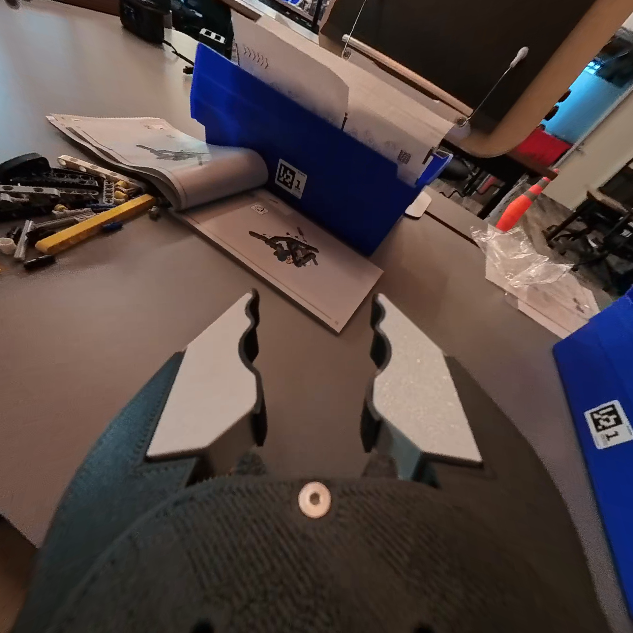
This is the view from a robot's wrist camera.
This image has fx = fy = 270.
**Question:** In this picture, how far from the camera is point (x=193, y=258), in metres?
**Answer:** 0.228

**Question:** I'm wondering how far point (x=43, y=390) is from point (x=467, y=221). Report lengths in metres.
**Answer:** 0.674

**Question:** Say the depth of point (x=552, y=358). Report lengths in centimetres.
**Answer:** 33.5

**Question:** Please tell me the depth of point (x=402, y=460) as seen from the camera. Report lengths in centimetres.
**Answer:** 6.8

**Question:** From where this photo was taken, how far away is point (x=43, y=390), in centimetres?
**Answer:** 13.6

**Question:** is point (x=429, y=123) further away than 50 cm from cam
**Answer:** no

